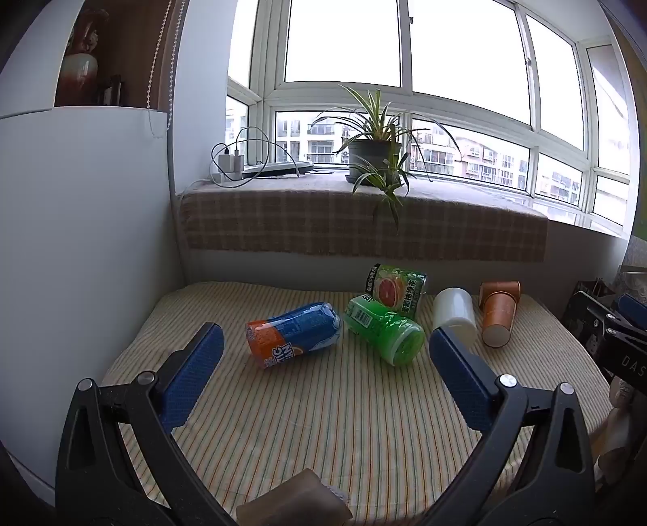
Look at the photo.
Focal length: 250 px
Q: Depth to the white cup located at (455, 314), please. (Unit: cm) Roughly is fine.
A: 33 cm
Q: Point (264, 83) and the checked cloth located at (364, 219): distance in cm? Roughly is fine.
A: 108 cm
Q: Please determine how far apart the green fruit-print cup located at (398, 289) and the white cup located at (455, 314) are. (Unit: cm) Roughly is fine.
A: 10 cm
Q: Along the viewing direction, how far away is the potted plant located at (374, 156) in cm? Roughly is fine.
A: 57 cm
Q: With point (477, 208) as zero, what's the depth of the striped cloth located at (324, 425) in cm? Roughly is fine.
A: -24 cm
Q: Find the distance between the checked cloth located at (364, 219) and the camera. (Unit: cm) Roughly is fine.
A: 49 cm
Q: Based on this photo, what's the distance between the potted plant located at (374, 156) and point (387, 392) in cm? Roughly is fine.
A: 51 cm
